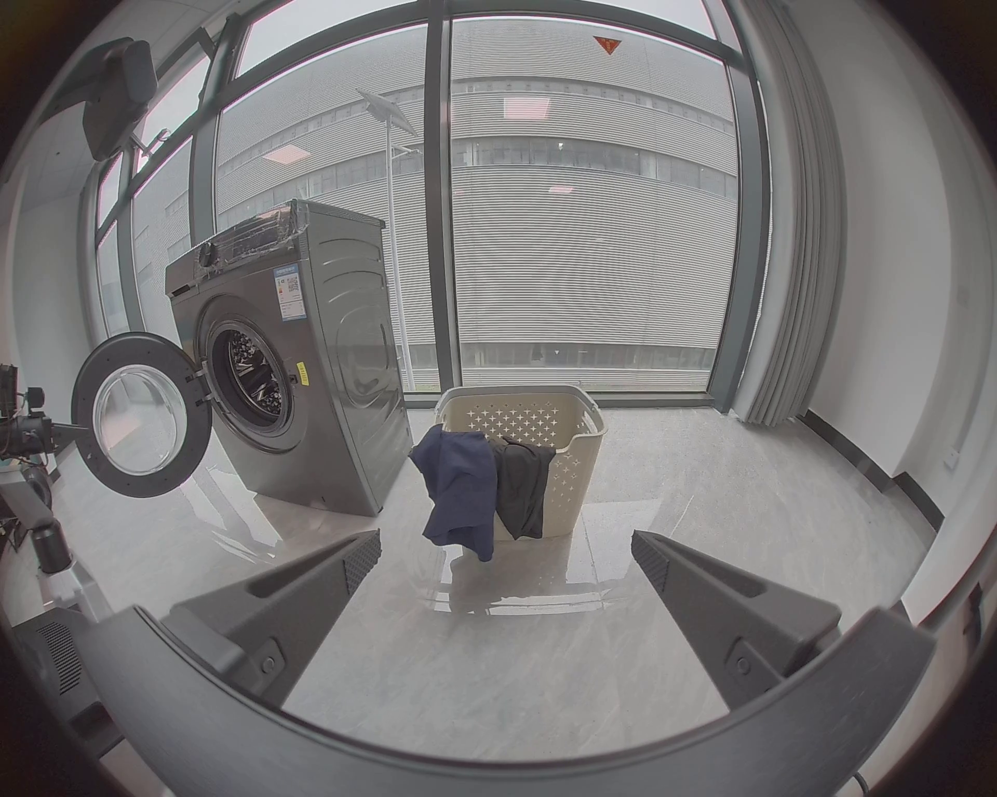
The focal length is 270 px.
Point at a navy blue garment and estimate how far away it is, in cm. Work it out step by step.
Location: (455, 463)
Opposite edges: (431, 498), (496, 486)
Size in the image = sqrt((496 - 431)^2 + (498 - 486)^2) = 66 px
Real size ≈ 12.9 cm
Distance from the camera = focal length * real size / size in the image = 270 * 12.9 / 66 = 52.8 cm
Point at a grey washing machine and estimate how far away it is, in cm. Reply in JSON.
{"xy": [282, 314], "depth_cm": 45.2}
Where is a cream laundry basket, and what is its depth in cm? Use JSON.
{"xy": [558, 416], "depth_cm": 77.1}
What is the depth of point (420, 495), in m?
0.835
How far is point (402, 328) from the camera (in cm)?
124.3
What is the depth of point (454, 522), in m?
0.493
